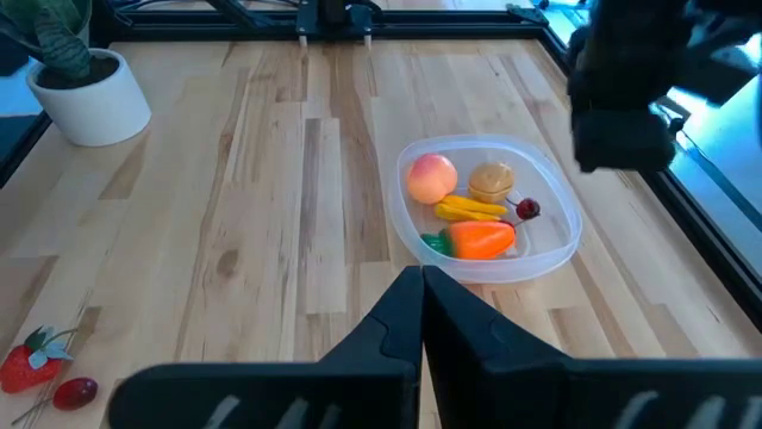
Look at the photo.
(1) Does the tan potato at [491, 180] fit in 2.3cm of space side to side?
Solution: No.
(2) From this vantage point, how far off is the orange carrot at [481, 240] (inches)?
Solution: Roughly 14.3in.
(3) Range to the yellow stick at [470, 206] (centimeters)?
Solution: Depth: 39.5cm.
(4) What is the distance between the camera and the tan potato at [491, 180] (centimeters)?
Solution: Depth: 40.1cm.
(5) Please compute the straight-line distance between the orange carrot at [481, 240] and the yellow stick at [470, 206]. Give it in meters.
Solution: That's roughly 0.046m.
